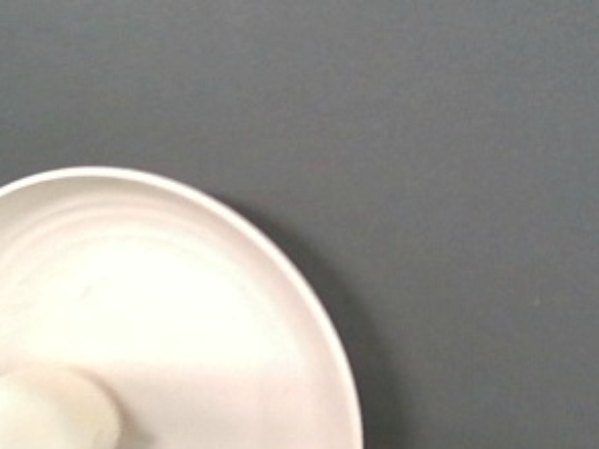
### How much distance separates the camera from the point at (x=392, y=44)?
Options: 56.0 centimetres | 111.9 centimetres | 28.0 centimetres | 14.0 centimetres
28.0 centimetres

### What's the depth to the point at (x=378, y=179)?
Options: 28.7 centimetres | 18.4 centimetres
28.7 centimetres

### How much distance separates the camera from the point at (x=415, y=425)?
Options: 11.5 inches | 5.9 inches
11.5 inches

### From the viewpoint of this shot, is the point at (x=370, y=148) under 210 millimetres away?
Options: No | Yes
No

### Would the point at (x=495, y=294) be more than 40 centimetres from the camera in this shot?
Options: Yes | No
No

